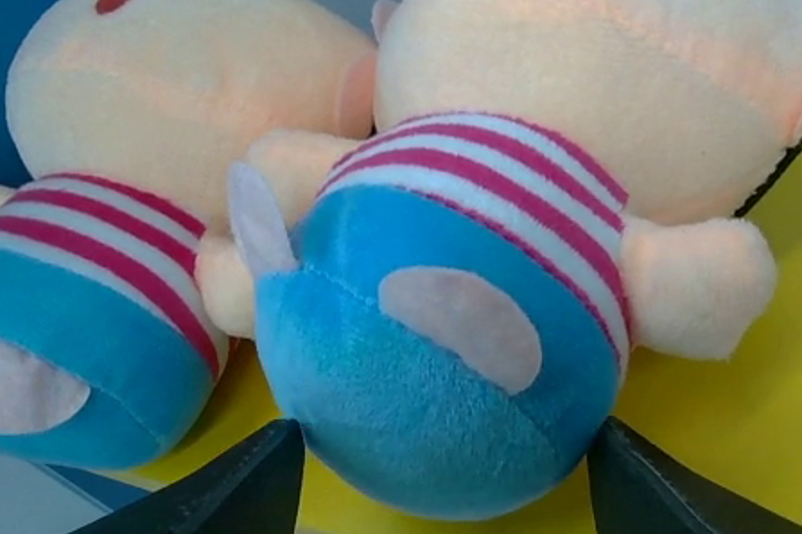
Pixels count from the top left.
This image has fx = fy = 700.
If the toy gets towed away from the middle of the image, which side goes first, right or left? -> left
Is there more horizontal room between the toy and the right edge of the photo than between it and the left edge? -> yes
